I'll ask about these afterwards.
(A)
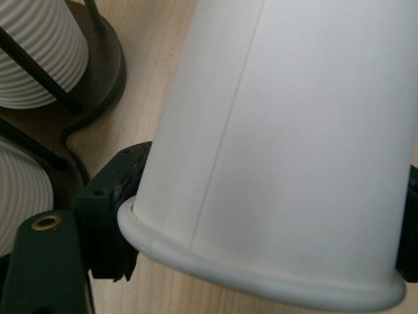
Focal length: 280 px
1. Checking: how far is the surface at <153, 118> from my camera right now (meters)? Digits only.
0.201
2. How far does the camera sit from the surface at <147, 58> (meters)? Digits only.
0.215
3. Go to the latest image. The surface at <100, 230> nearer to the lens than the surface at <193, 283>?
yes
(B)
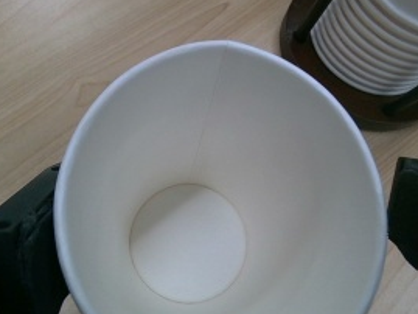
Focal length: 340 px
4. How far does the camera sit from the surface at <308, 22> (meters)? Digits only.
0.183
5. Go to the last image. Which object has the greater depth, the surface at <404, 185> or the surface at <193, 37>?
surface at <193, 37>
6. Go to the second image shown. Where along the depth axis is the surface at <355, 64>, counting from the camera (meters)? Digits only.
0.176
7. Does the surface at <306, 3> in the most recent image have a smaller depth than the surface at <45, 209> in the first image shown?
no
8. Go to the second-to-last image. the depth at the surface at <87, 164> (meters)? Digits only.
0.190
